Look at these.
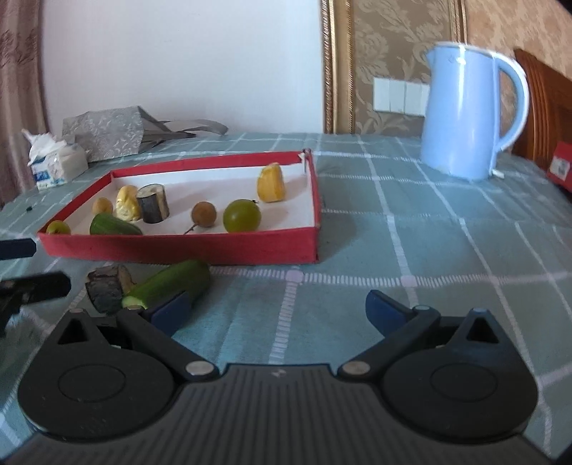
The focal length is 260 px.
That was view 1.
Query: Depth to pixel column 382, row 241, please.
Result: Approximately 0.24 m.
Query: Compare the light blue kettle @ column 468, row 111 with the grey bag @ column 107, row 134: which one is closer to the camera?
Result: The light blue kettle.
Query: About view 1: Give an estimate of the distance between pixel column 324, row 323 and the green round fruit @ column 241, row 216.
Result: Approximately 0.12 m.
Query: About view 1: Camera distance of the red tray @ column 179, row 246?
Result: Approximately 0.21 m.
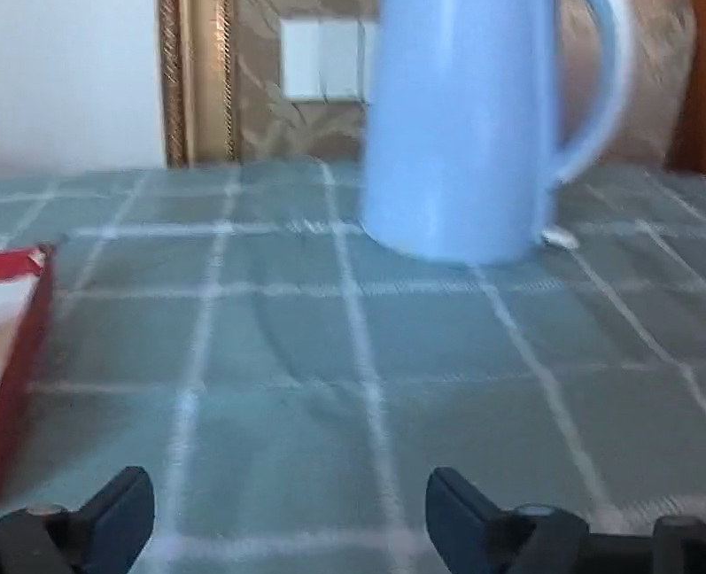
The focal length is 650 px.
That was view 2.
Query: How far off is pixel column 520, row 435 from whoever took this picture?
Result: Approximately 0.30 m.
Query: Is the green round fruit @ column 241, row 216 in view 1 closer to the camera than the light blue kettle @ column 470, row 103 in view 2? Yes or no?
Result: Yes.
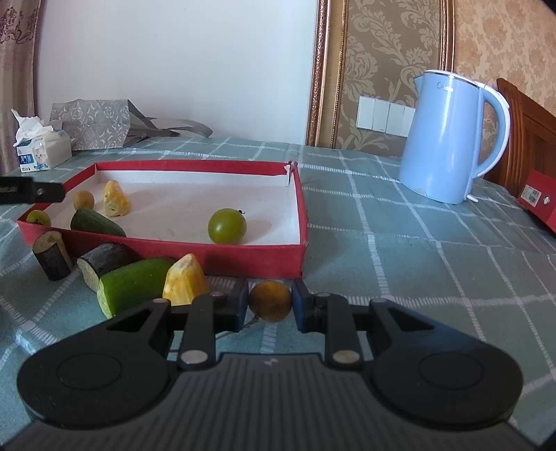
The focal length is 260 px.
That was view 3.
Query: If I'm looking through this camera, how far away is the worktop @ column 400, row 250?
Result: Approximately 0.26 m.
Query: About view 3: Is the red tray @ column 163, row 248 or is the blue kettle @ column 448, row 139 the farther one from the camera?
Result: The blue kettle.
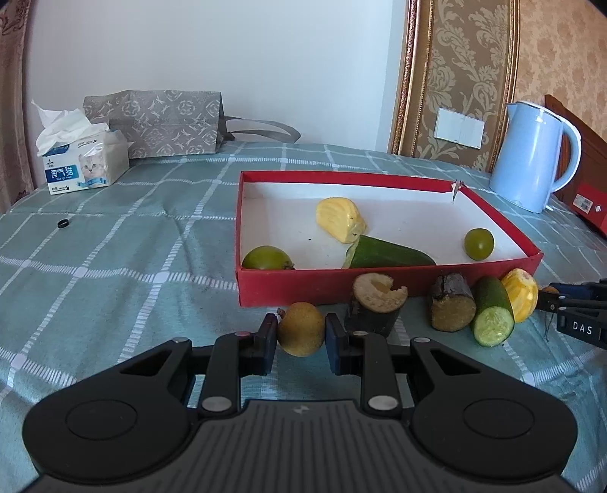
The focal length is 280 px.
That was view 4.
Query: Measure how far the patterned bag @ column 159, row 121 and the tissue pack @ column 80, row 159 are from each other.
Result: Approximately 0.17 m.
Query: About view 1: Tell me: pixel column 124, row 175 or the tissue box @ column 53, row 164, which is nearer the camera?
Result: Pixel column 124, row 175.
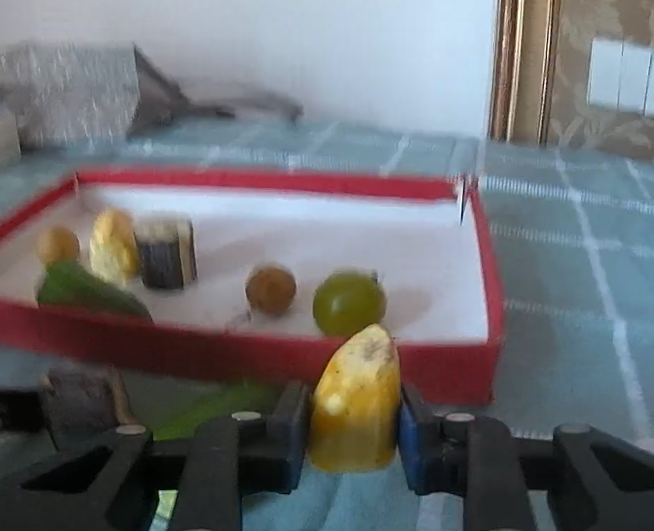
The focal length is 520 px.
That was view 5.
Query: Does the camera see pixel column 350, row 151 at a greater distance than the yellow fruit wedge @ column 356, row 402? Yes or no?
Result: Yes.
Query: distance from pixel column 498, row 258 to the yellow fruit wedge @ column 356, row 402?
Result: Approximately 0.25 m.
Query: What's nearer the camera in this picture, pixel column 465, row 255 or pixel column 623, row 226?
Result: Pixel column 465, row 255.
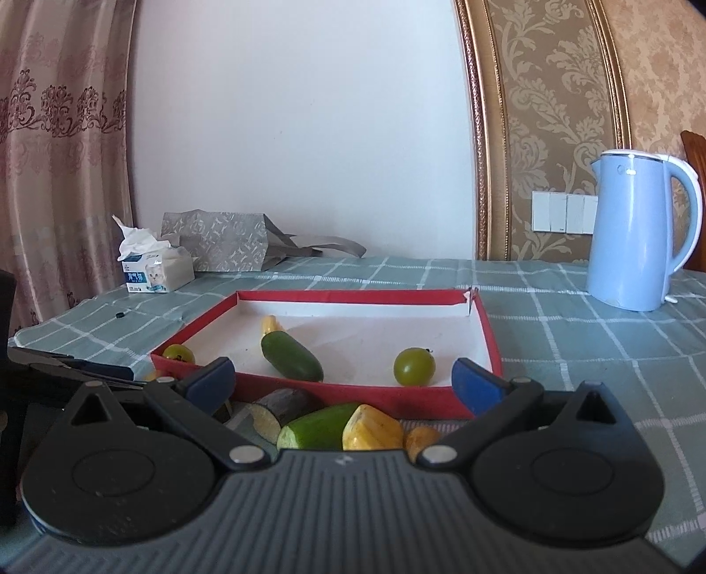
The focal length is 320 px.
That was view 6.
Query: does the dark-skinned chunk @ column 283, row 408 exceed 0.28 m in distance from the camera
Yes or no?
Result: No.
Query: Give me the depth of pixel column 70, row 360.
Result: Approximately 0.21 m.
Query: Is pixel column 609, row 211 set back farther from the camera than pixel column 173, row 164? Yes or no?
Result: No.
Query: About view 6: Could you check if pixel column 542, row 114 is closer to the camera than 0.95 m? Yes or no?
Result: Yes.
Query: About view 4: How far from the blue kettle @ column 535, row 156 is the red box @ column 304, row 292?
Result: Approximately 0.60 m.
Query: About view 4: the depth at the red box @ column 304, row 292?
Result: Approximately 0.19 m.
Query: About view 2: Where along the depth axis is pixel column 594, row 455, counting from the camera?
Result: Approximately 0.28 m.
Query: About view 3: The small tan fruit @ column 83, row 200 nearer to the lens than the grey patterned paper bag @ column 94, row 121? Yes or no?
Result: Yes.
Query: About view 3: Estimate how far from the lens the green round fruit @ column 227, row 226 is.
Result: Approximately 0.23 m.
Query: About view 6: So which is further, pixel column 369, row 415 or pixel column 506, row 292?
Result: Pixel column 506, row 292.
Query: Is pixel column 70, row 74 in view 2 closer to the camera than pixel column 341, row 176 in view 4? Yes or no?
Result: No.
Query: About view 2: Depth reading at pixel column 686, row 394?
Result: Approximately 0.33 m.
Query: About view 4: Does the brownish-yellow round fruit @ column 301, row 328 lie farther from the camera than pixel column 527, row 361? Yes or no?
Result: No.
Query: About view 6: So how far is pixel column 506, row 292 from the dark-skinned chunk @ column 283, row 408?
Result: Approximately 0.40 m.
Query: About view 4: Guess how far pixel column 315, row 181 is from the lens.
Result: Approximately 0.34 m.
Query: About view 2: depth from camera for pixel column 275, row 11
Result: Approximately 0.68 m.
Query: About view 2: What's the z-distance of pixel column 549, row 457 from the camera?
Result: Approximately 0.28 m.
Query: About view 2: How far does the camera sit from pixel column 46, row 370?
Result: Approximately 0.33 m.
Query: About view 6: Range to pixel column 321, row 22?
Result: Approximately 0.74 m.
